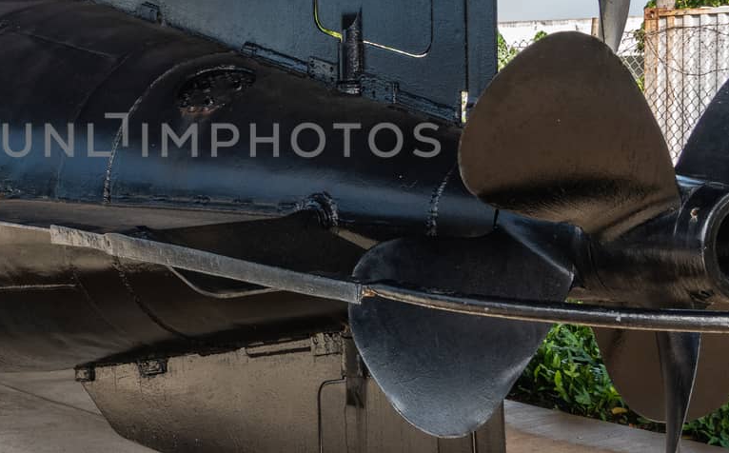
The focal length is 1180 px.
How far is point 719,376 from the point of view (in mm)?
3483

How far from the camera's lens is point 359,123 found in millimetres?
3237

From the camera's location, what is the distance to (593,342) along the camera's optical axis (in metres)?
7.57

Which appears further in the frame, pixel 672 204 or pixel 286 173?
pixel 286 173

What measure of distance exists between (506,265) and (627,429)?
3695 millimetres

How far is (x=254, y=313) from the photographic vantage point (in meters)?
3.50

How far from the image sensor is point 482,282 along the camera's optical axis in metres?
2.74

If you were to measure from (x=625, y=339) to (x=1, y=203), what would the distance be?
6.00ft

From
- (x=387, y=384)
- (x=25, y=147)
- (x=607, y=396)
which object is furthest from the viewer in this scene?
(x=607, y=396)

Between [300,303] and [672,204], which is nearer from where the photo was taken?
[672,204]

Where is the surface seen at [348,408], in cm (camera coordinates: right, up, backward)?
(-5, -53, -353)

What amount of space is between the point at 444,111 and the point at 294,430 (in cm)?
109

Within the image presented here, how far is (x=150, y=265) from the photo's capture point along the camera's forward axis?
343 centimetres

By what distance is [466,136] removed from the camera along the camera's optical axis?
94.3 inches

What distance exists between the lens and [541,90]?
96.4 inches

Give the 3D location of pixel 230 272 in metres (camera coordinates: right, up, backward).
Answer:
(-0.29, -0.10, -2.54)

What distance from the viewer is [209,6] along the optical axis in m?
3.91

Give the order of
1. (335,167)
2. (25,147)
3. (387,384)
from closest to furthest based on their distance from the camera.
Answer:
(387,384), (335,167), (25,147)

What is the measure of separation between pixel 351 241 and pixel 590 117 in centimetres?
76

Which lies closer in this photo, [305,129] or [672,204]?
[672,204]

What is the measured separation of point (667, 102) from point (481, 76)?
6.70 meters

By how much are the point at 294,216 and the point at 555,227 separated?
2.23 feet

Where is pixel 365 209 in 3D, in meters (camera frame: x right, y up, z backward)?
(0.00, 0.04, -3.05)
